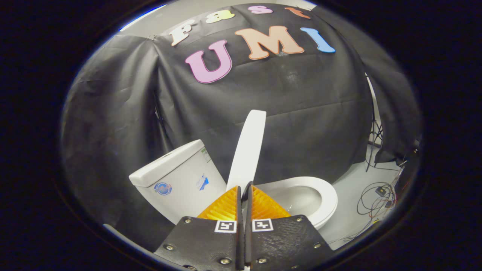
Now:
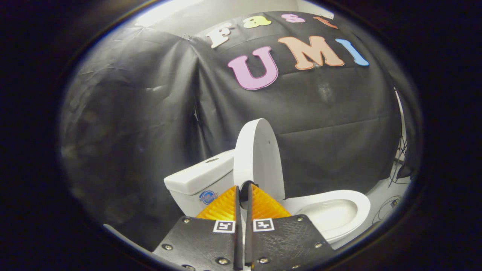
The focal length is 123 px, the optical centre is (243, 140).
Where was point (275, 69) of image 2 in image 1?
[229, 61]
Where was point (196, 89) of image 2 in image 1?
[155, 88]
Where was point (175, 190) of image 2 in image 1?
[137, 184]
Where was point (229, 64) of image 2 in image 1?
[186, 60]
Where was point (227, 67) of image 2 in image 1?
[185, 63]
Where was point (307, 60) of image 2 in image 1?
[262, 50]
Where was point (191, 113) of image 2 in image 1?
[151, 112]
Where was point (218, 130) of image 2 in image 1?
[178, 125]
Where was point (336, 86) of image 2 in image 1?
[293, 72]
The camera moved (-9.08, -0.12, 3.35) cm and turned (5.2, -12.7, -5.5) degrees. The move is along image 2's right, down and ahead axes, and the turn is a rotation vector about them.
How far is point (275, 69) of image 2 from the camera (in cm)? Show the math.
Match in image 1: (229, 61)
Lens distortion: too large to triangulate
Estimated depth ≈ 61.9 cm
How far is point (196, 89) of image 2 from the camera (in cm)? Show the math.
Match in image 1: (155, 88)
Lens distortion: too large to triangulate
Estimated depth ≈ 74.4 cm
